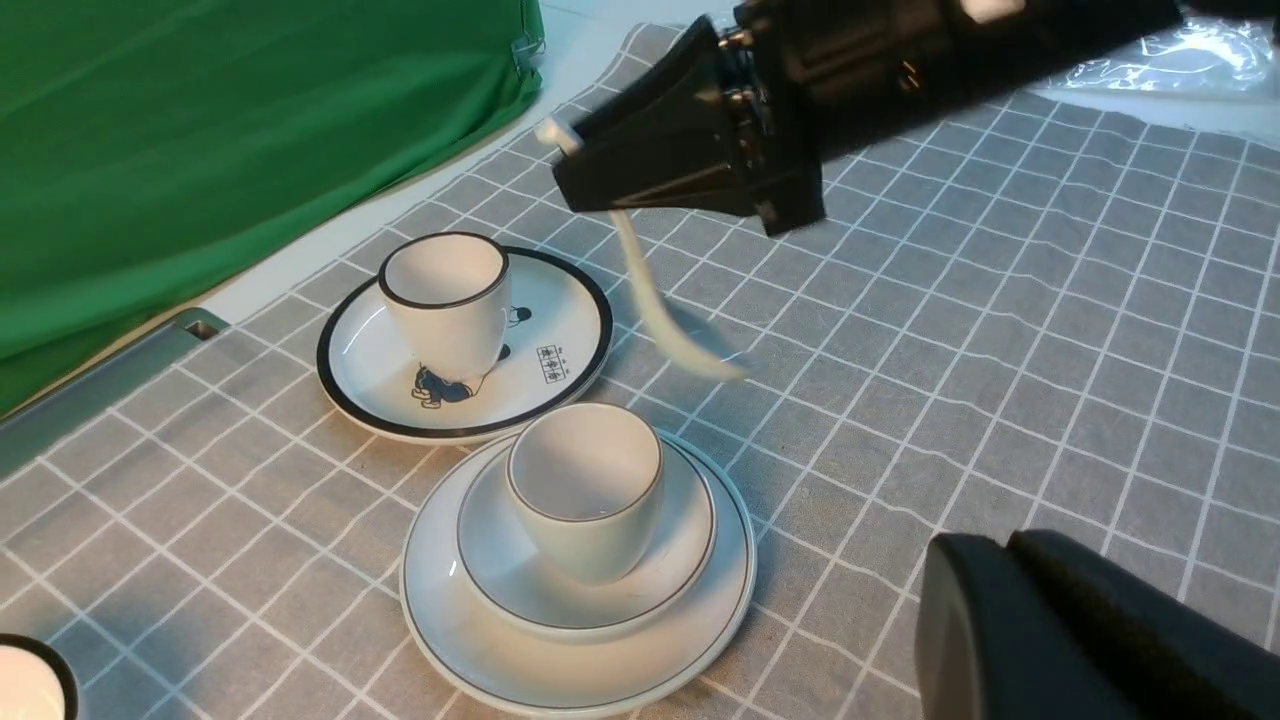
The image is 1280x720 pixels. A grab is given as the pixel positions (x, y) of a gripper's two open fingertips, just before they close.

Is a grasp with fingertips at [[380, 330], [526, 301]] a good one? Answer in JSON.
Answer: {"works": true}

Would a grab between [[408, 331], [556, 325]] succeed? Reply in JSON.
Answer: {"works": false, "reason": "finger_hits_object"}

